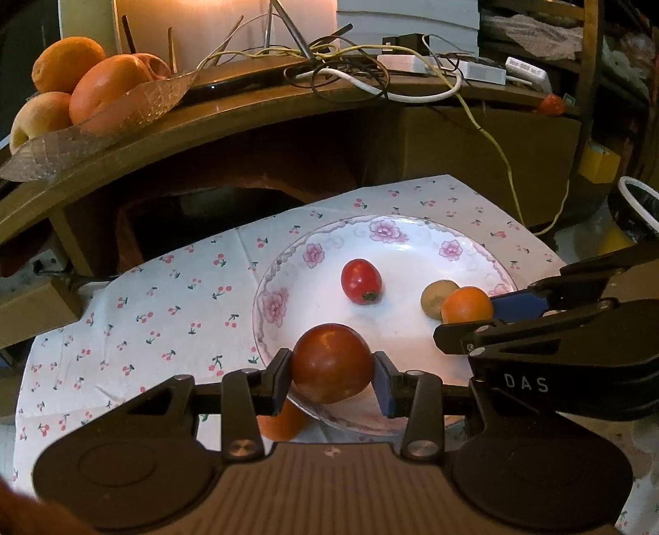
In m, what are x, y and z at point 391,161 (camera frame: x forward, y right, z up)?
(0.386, 0.080, 0.168)

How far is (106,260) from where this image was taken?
0.294 meters

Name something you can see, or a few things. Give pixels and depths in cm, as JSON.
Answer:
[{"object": "orange fruit", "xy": [284, 424], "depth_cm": 15.5}, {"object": "plate", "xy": [280, 296], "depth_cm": 22.0}, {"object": "dark red tomato", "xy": [332, 362], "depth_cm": 14.0}]

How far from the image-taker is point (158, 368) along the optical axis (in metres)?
0.206

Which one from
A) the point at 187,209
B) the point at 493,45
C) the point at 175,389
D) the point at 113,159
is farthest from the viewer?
the point at 493,45

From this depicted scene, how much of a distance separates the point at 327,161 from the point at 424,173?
14.9cm

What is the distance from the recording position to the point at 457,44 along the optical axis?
0.544m

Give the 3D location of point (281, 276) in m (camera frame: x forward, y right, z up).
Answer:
(0.227, -0.037, 0.007)

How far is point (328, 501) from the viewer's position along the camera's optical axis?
4.2 centimetres

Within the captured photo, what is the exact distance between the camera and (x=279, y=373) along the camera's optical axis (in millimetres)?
123

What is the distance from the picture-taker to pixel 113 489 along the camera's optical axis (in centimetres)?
3.5

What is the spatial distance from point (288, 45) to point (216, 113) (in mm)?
443

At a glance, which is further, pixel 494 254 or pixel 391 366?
pixel 494 254

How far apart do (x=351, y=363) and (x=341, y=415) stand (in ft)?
0.109

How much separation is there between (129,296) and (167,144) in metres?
0.153

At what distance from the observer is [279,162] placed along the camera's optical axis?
0.359 meters

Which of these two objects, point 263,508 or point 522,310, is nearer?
point 263,508

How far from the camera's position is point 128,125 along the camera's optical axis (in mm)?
199
